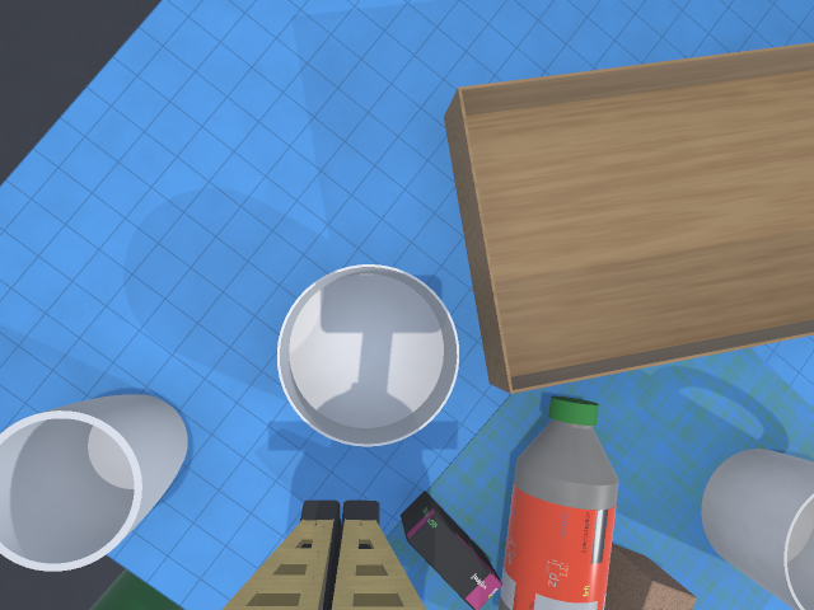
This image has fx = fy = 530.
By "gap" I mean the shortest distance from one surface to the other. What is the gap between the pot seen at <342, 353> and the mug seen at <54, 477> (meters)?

0.070

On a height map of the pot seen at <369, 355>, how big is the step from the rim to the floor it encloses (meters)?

0.038

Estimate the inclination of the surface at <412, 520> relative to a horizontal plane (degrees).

90

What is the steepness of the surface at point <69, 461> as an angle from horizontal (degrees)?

84

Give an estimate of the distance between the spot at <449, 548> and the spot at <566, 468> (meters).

0.086

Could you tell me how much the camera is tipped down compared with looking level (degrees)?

84

